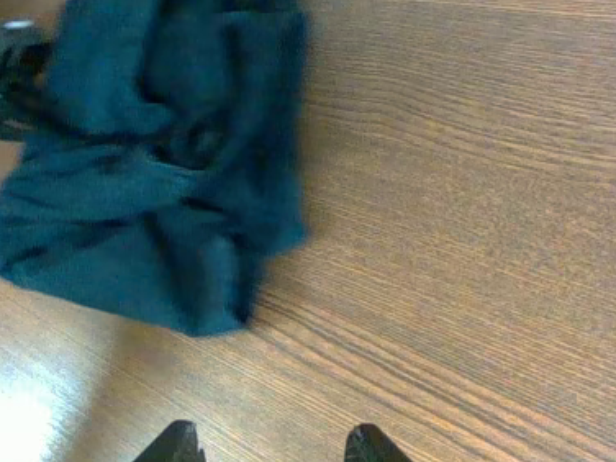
Straight-line range from the fingertips to the fabric at (138,217): 14 inches.
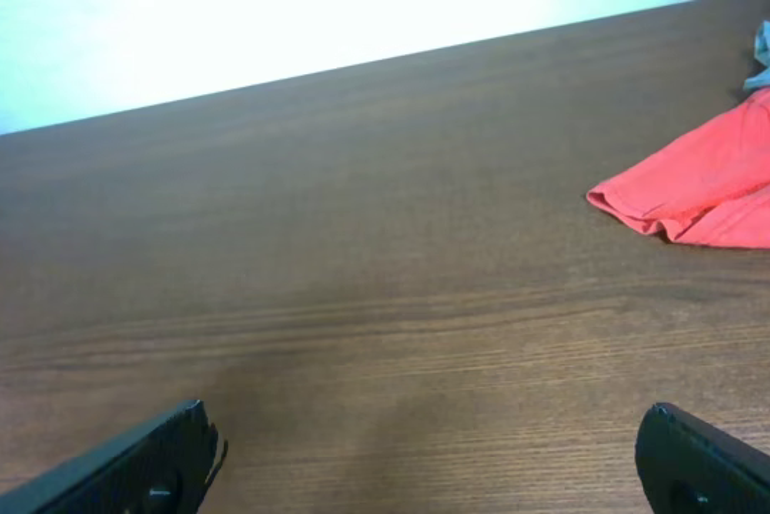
Straight-line range from the fingertips to the fabric at (765,180): 13 inches.
